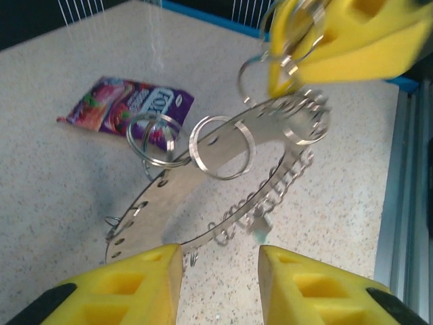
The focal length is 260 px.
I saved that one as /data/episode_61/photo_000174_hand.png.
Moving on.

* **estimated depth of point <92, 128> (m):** 0.366
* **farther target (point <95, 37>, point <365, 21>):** point <95, 37>
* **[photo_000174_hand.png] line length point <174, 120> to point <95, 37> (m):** 0.353
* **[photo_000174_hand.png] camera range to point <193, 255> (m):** 0.278
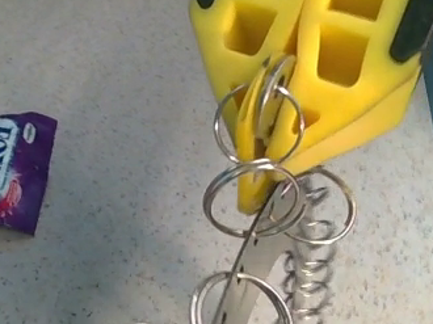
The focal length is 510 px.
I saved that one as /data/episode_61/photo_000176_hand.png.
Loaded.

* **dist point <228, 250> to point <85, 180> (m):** 0.131
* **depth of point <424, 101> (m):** 0.472
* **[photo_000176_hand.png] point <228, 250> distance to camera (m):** 0.350
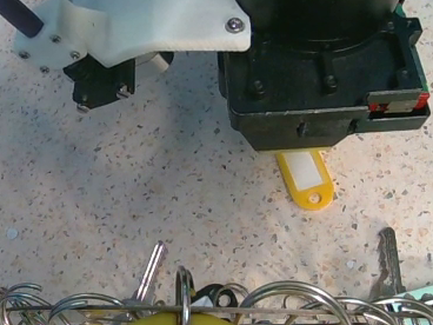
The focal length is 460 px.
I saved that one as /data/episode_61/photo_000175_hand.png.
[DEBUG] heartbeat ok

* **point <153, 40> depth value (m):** 0.148
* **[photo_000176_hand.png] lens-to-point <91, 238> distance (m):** 0.357
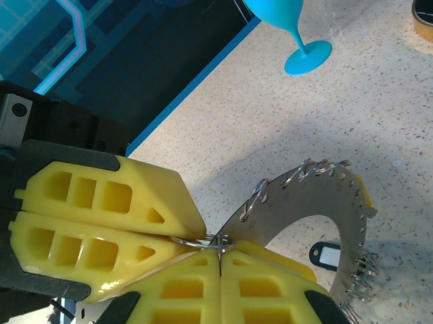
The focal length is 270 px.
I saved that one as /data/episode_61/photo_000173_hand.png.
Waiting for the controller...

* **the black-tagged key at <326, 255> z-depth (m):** 0.224
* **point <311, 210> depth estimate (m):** 0.130
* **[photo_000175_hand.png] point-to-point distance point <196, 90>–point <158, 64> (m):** 0.110
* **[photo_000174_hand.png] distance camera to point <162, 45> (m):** 0.567
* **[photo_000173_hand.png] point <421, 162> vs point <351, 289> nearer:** point <351, 289>
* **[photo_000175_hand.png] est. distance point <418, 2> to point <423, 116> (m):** 0.147
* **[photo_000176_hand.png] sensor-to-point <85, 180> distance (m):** 0.401
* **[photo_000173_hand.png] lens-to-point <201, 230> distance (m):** 0.093
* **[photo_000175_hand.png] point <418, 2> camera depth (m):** 0.273
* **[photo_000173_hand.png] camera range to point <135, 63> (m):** 0.598
